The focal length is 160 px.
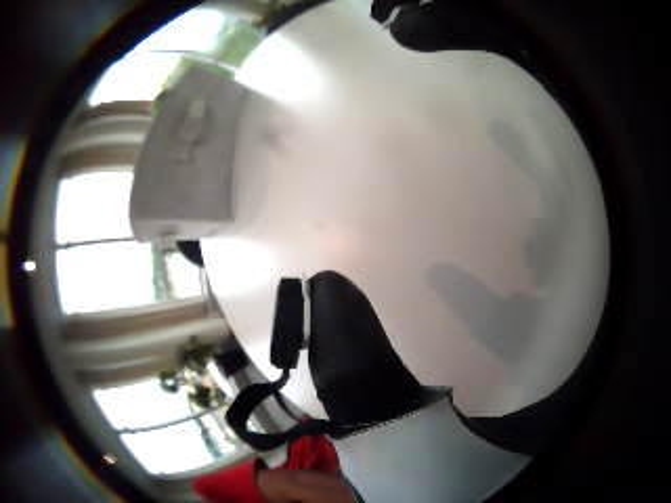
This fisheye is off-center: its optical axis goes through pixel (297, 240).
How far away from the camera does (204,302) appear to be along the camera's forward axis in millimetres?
2031

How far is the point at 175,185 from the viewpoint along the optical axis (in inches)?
6.71

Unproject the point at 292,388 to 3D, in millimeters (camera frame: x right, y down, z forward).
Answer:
(-7, 169, 143)

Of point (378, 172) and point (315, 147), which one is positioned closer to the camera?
point (378, 172)

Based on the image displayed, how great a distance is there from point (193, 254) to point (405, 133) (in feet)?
2.684

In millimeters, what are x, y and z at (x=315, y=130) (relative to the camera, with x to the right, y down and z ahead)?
(15, -94, 122)

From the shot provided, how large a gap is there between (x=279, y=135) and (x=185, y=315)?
2.511m

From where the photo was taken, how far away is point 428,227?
71 mm

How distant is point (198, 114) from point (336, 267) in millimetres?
290

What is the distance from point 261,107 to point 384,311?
0.918 ft

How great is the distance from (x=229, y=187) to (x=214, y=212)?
46 mm

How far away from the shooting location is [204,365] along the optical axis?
5.043ft

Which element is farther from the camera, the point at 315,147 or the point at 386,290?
the point at 315,147

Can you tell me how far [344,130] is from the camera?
4.06 inches

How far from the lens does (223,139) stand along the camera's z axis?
0.720ft

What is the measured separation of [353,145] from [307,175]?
0.044m

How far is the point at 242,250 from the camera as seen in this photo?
0.675 feet

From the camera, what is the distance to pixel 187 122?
0.174 meters

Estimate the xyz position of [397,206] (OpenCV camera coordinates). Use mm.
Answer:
(56, -20, 82)

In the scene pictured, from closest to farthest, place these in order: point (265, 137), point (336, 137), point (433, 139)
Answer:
point (433, 139) → point (336, 137) → point (265, 137)

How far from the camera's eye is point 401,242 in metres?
0.081

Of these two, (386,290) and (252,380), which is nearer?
(386,290)

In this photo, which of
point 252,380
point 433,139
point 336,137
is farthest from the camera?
point 252,380
